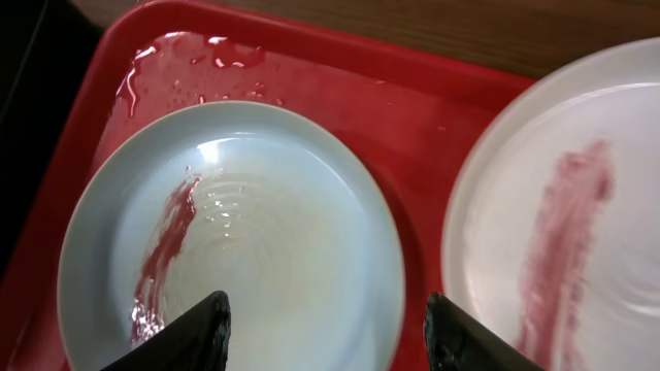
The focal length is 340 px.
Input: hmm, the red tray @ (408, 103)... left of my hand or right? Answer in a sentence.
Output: Relative to the gripper, the red tray @ (408, 103) is on the right.
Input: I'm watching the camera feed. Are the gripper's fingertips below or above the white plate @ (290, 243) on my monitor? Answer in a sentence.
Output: In the frame, the gripper's fingertips are below the white plate @ (290, 243).
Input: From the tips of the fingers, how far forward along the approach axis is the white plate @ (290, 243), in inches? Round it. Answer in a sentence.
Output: Counting only the direction the gripper points, the white plate @ (290, 243) is ahead of the jaw tips by 3 in.
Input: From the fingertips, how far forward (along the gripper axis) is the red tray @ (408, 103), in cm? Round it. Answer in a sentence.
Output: Measured along the approach axis, the fingertips are short of the red tray @ (408, 103) by 12 cm.
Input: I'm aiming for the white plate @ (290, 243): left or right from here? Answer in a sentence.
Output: To reach the white plate @ (290, 243), the hand has to go left.
